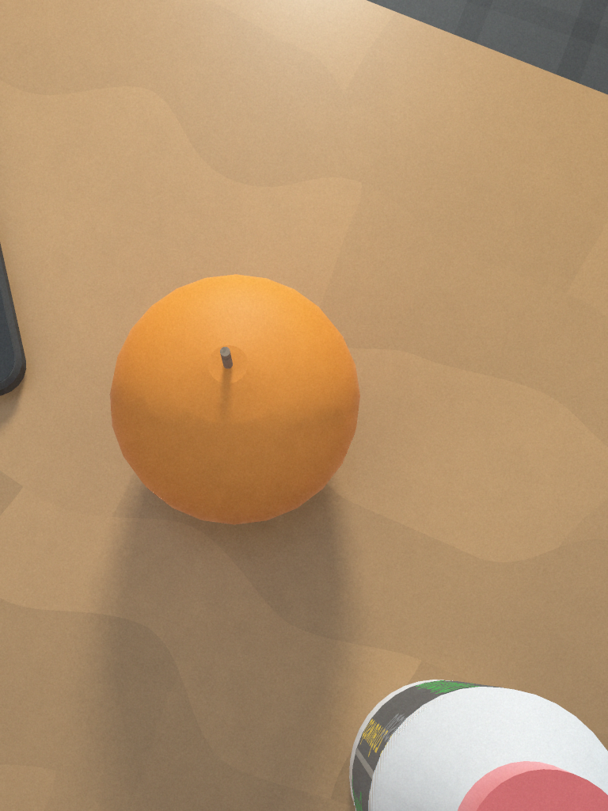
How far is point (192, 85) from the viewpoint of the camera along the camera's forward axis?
33.5 cm

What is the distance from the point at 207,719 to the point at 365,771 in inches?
2.78

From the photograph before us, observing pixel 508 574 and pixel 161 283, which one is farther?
pixel 161 283

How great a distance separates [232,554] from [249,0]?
20.8cm

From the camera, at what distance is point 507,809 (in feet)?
0.512

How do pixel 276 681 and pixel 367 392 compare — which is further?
pixel 367 392

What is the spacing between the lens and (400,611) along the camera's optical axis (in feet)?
0.937

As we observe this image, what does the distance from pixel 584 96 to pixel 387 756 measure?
250 millimetres

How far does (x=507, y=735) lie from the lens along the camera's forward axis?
0.594 feet

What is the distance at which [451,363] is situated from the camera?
0.307 meters

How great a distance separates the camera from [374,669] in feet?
0.921

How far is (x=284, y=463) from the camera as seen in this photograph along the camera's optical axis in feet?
0.790

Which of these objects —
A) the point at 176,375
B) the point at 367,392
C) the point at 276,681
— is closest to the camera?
the point at 176,375

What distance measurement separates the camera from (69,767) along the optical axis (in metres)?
0.273

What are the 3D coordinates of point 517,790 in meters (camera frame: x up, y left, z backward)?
(-0.066, -0.037, -0.157)

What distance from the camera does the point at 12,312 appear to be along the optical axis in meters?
0.304

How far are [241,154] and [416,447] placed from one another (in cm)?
12.3

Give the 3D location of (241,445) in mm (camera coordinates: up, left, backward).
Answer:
(-10, 16, -236)

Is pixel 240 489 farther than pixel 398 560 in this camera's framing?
No

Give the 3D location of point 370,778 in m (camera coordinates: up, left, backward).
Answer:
(-0.084, -0.015, -0.206)

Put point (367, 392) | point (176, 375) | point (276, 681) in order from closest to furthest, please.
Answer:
1. point (176, 375)
2. point (276, 681)
3. point (367, 392)

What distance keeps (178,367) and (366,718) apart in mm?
122

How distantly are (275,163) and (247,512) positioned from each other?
13.9 centimetres
